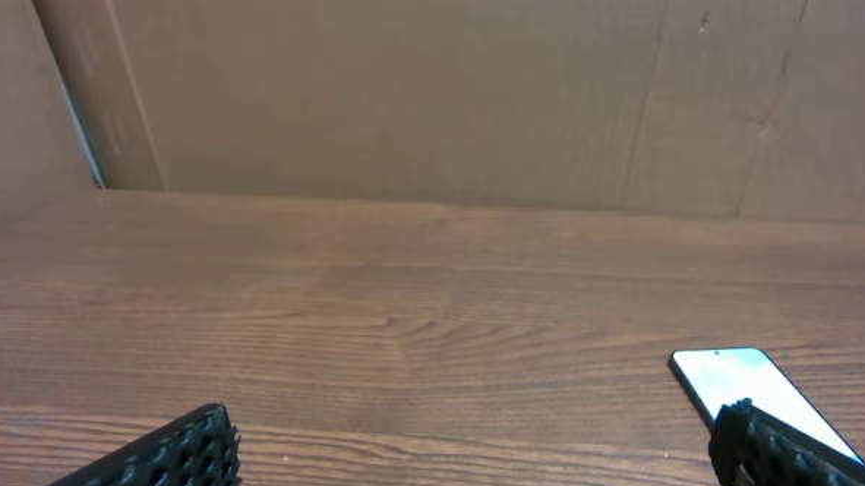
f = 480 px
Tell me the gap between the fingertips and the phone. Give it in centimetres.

30.9 cm.

